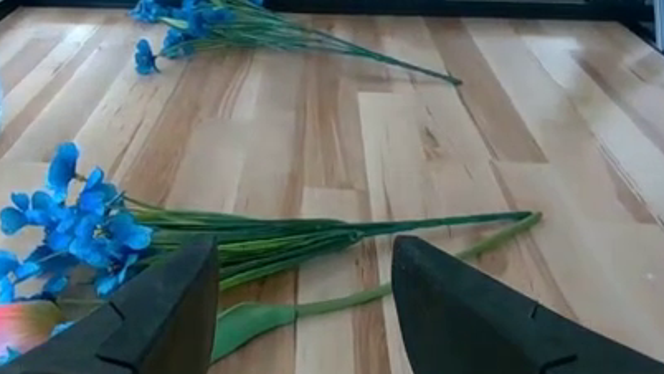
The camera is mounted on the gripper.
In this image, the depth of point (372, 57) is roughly 21.0 inches.
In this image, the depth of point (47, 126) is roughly 15.8 inches.
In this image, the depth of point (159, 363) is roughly 2.5 inches.
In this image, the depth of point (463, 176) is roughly 15.1 inches.
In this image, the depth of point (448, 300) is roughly 3.3 inches.
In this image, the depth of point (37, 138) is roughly 15.2 inches.
